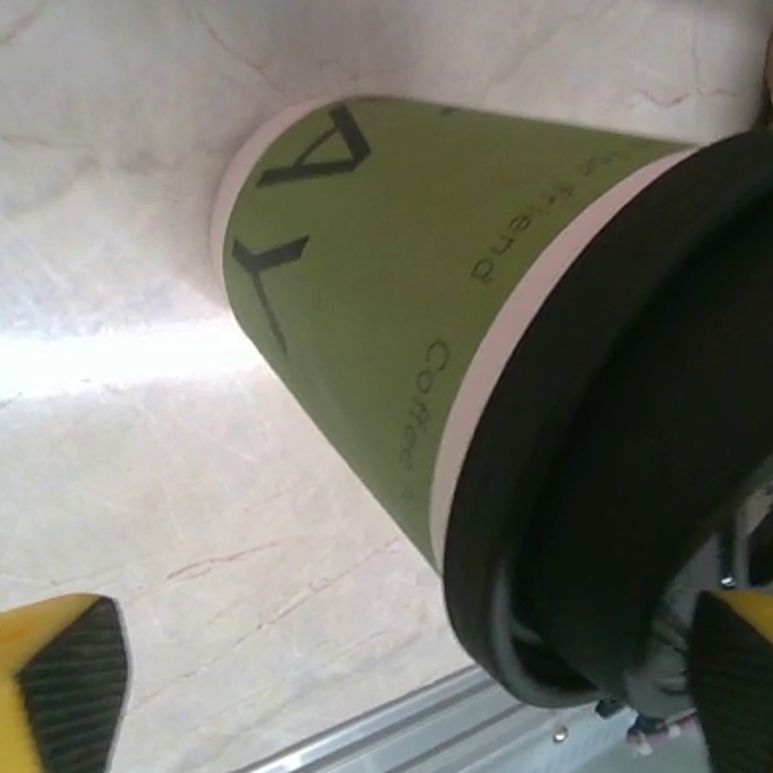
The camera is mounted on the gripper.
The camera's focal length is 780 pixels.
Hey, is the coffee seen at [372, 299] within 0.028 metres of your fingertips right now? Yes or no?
no
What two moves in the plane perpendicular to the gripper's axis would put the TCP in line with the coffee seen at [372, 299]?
0.005 metres to the left; 0.029 metres up
